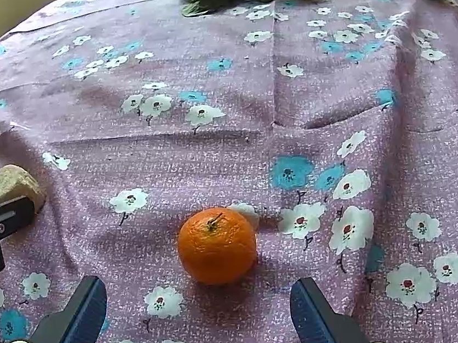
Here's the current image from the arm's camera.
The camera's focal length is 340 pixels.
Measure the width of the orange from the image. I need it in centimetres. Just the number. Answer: 3.6
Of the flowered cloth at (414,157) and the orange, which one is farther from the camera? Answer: flowered cloth
